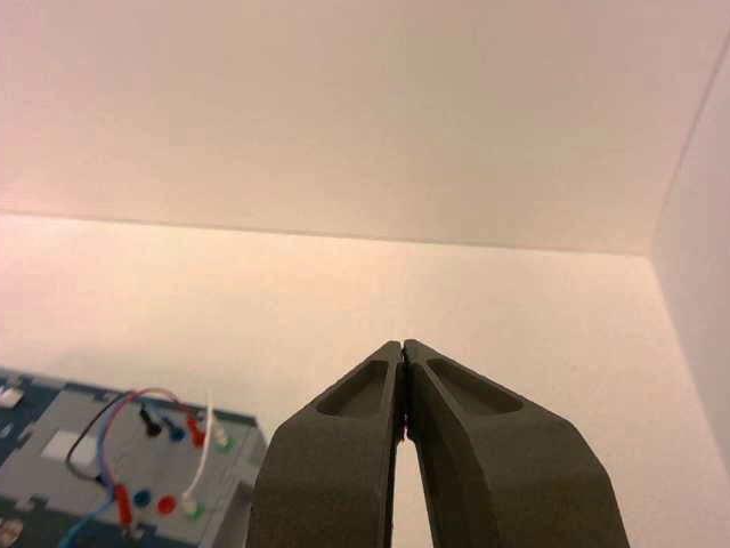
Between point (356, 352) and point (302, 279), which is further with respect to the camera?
point (302, 279)

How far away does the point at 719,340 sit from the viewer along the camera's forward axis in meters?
0.49

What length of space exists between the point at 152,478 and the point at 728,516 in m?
0.50

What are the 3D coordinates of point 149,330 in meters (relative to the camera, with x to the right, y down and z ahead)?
(-0.276, 0.073, 0.628)

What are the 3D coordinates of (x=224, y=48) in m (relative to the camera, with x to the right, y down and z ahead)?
(-0.173, -0.278, 0.598)

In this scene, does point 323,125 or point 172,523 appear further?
point 323,125

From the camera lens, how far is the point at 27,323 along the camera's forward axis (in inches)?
25.73

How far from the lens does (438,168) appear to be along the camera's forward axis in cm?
64.2

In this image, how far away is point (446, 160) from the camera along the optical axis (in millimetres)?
632

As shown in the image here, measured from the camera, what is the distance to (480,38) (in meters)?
0.54

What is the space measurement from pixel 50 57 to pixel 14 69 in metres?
0.07

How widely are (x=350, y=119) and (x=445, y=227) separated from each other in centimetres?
20.3

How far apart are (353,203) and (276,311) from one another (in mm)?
191

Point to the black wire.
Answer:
(149, 421)

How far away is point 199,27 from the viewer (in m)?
0.59

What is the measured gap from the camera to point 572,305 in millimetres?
612

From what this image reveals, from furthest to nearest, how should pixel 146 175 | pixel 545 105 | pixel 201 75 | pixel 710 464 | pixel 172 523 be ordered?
1. pixel 146 175
2. pixel 201 75
3. pixel 545 105
4. pixel 710 464
5. pixel 172 523

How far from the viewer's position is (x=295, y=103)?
0.62 metres
